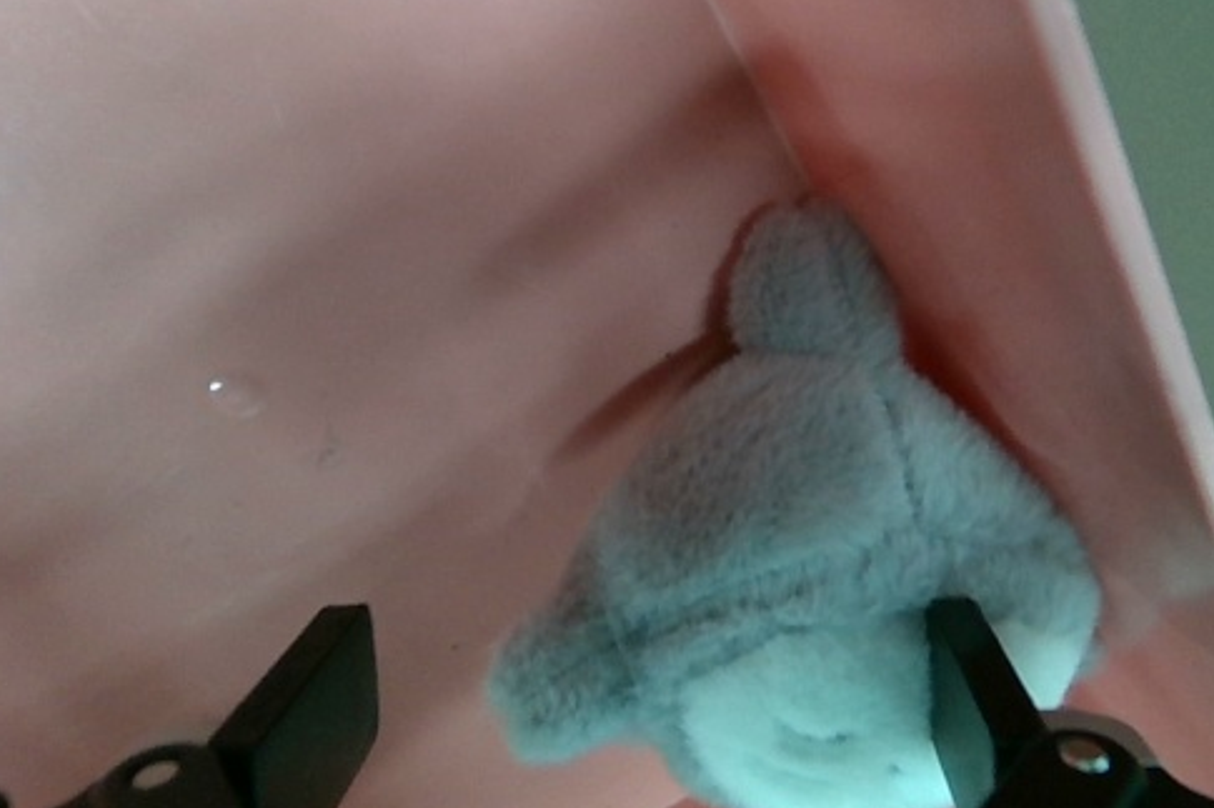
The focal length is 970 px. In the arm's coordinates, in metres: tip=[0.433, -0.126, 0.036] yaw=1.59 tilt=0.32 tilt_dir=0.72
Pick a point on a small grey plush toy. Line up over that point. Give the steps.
Small grey plush toy: at (727, 626)
Spot straight below the gripper: (650, 621)
Error right in the image: about 0.007 m
Error up in the image: about 0.017 m
Image right, in the arm's axes = (cos(yaw), sin(yaw)) = (cos(1.59), sin(1.59)) = (-0.019, 1.000)
Image up, in the arm's axes = (-sin(yaw), cos(yaw)) = (-1.000, -0.019)
Move = error right * image right + error up * image up = 0.007 * (-0.019, 1.000) + 0.017 * (-1.000, -0.019) = (-0.017, 0.007) m
New position = tip + move = (0.433, -0.126) + (-0.017, 0.007) = (0.416, -0.119) m
Length of the move = sqrt((-0.017)^2 + 0.007^2) = 0.018 m
Lined up already (within 0.02 m)? 0.018 < 0.02, so yes
